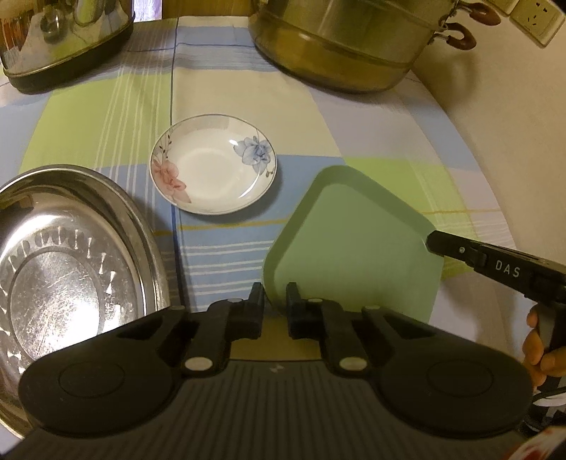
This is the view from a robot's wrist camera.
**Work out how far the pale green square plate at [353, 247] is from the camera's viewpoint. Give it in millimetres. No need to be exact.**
200

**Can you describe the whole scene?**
A surface covered with a patchwork-patterned cloth holds a pale green plate, a small white dish with flowers, and shiny metal cookware. A black gripper reaches in from the bottom, and another black tool touches the plate from the right, where a person's fingers are visible. A wall with an outlet is at the upper right.

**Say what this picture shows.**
A black gripper is at a pale green plate on a patchwork-covered surface, with a floral dish and metal cookware around it.

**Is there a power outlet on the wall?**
Yes, there is.

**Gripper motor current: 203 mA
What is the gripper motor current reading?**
203 mA

